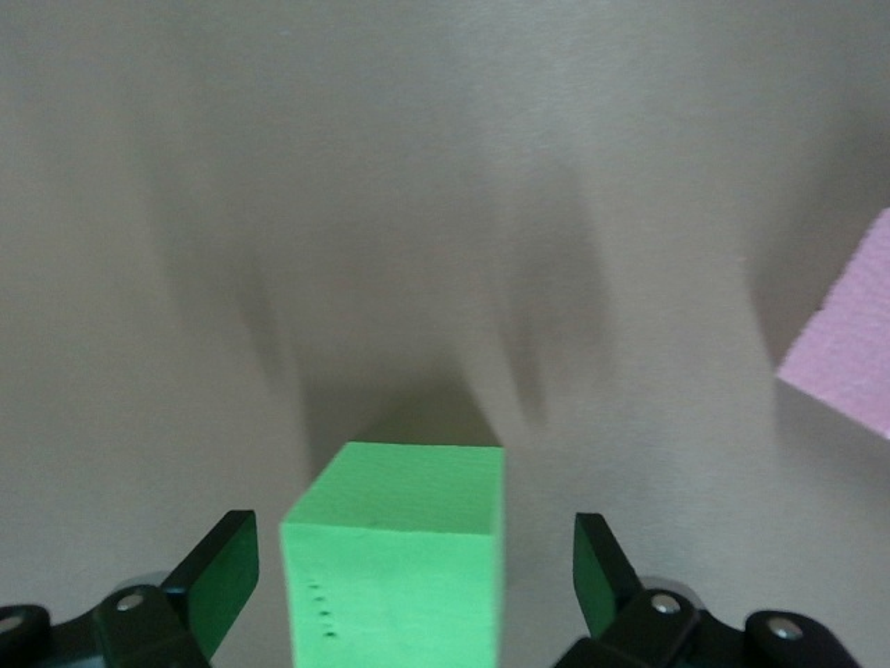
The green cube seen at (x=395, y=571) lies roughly 1.7 cm from the fingertips.
